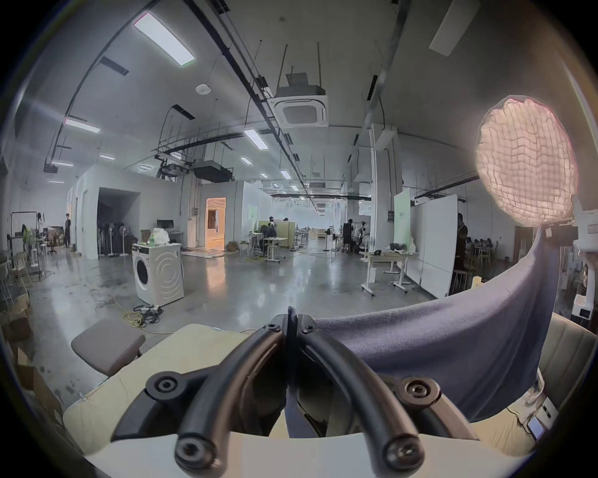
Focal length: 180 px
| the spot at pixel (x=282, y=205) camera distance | 7.6 m |
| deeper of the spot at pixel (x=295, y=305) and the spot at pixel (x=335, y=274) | the spot at pixel (x=335, y=274) |
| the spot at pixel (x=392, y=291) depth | 3.0 m |
